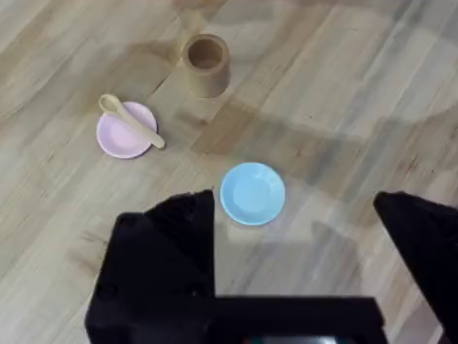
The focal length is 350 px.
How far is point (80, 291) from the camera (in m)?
0.418
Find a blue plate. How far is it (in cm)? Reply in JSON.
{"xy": [253, 185], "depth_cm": 43.9}
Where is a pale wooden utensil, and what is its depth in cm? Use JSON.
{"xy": [111, 105], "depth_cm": 46.7}
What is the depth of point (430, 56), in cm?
48.2
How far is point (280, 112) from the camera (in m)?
0.470
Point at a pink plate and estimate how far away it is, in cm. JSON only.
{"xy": [124, 144], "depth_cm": 46.3}
